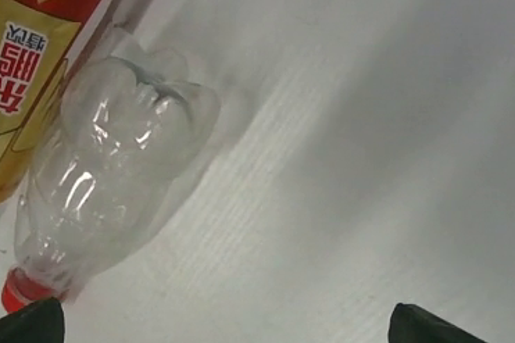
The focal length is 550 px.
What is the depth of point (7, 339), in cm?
11.0
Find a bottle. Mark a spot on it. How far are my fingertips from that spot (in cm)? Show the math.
Where the fingertips would meet: pixel (226, 311), depth ≈ 14.9 cm
Bottle: pixel (65, 229), depth ≈ 27.8 cm
Ahead = object depth - fingertip depth = 27.8 - 14.9 = 12.9 cm
Right of the fingertips ≈ -8.4 cm
Down from the fingertips ≈ -2.5 cm
Distance = √(ahead² + right² + down²) = √(12.9² + (-8.4)² + (-2.5)²) = 15.6 cm
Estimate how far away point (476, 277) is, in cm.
24.0
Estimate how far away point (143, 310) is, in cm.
29.3
